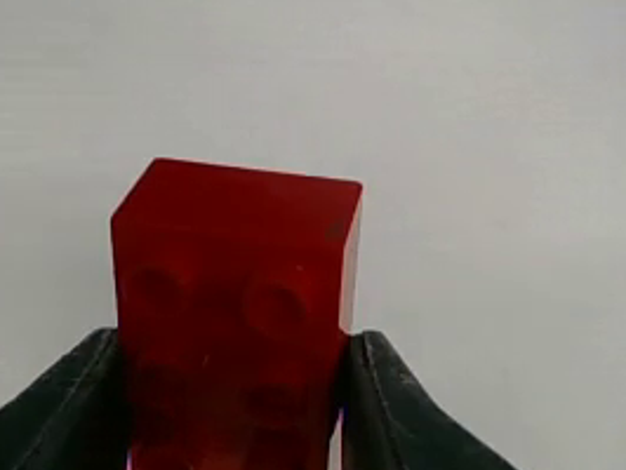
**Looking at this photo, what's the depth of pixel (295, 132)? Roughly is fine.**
14 inches

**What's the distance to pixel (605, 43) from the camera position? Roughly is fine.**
15 inches

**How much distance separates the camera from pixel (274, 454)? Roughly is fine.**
5 inches

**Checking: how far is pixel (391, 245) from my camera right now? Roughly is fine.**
15 inches

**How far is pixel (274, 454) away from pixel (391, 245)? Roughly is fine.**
10 inches

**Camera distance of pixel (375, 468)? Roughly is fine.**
4 inches

